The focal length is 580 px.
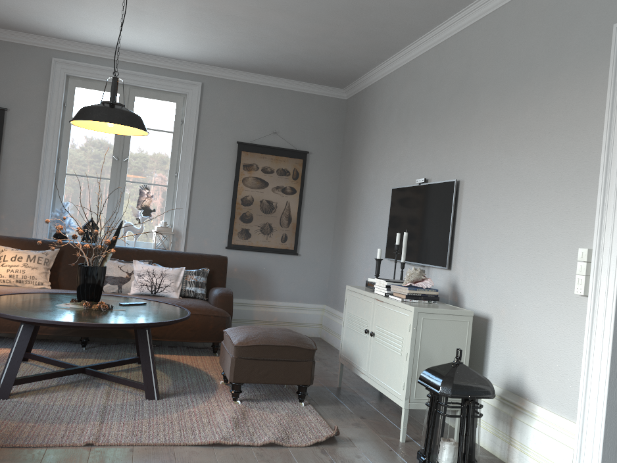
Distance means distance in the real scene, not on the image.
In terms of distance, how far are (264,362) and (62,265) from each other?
8.12 ft

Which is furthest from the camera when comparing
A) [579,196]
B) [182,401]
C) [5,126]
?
[5,126]

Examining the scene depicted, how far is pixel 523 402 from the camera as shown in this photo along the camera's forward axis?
3.06m

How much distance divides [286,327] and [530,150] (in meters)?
3.72

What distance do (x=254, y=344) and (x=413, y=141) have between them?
2.15m

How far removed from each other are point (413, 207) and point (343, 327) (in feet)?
3.51

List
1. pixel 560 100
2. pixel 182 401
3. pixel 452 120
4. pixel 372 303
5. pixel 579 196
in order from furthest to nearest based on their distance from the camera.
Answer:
pixel 452 120
pixel 372 303
pixel 182 401
pixel 560 100
pixel 579 196

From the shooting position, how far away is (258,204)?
620 centimetres

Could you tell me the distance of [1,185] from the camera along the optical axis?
5575 mm

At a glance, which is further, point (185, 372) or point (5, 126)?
point (5, 126)

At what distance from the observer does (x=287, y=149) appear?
20.5ft

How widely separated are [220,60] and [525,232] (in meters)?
3.71

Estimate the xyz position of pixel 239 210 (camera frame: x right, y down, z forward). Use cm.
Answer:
(-72, -22, 614)

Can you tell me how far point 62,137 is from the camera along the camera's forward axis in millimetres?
5763

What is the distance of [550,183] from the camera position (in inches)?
120

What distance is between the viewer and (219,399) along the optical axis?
367cm

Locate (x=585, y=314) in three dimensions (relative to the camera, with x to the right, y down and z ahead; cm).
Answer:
(129, 38, 271)

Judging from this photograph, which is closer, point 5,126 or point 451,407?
point 451,407

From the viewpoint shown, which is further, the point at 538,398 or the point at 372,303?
the point at 372,303

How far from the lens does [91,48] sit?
18.7 feet

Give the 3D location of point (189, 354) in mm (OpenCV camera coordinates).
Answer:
(-983, 1022, 4848)

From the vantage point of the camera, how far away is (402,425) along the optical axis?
3.26m

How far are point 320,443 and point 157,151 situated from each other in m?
3.83
